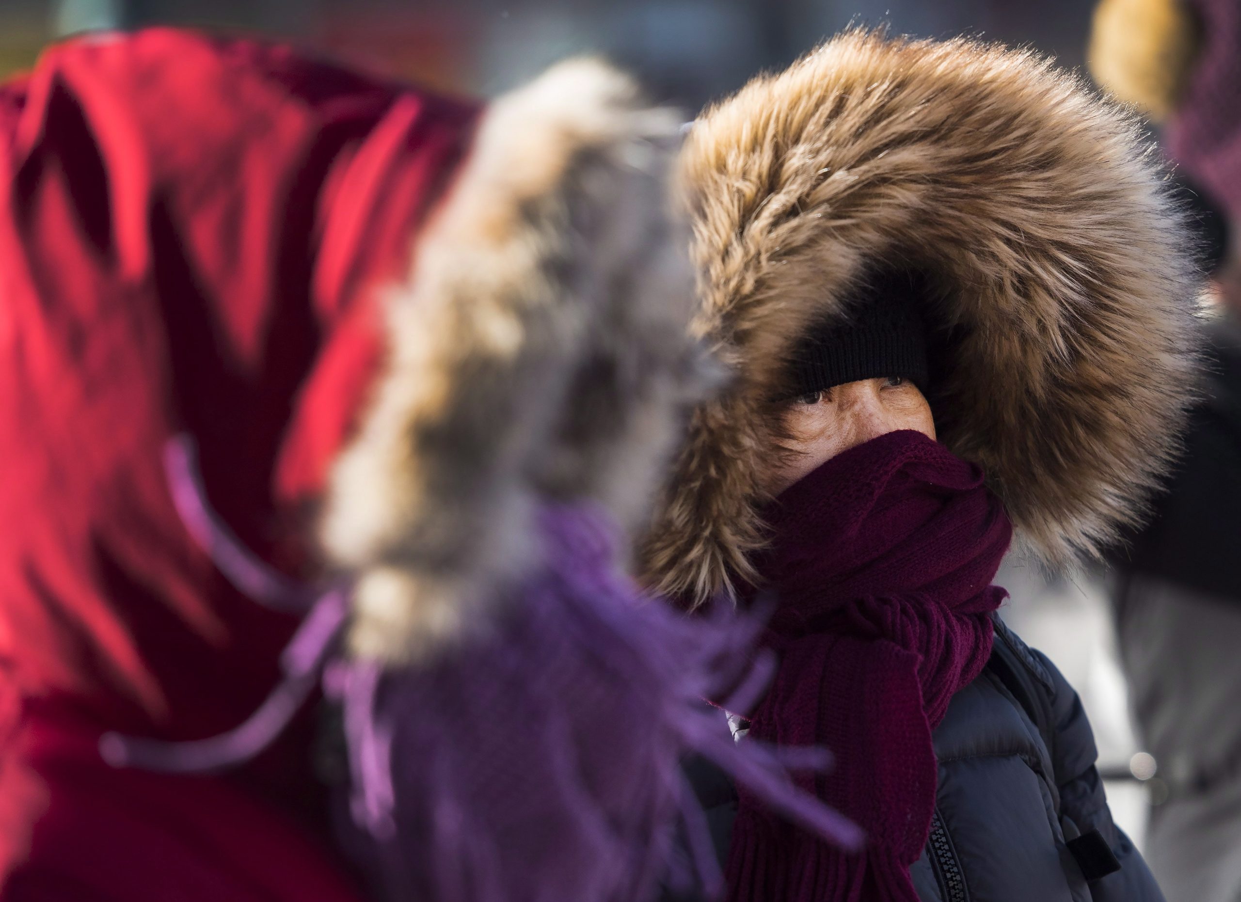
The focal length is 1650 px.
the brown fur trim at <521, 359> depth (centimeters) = 100.8
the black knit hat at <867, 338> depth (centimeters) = 149.2
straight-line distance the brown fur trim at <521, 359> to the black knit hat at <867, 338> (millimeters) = 563
